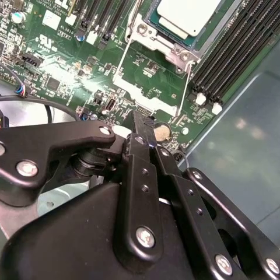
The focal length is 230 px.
is the spot at (175,232) closer than 200 mm to the camera
Return a boolean.

True

Which object, the cpu cover near (167,51) or the spot at (21,105), has more distance to the camera?

The spot at (21,105).

Measure the spot at (21,211) to the cpu cover near (167,51), straight line.

182 mm.

is the spot at (157,36) behind the spot at (172,208) depth-wise
Return a boolean.

True

From where this photo was taken, how far away is the spot at (21,211)?

66 mm.

